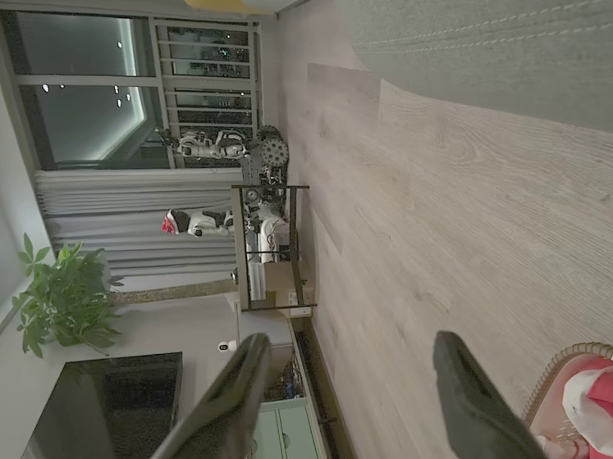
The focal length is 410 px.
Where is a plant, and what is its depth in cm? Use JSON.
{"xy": [66, 305], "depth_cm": 345.9}
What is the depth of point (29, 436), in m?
2.518
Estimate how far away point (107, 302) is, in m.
3.488
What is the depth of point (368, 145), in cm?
140.8
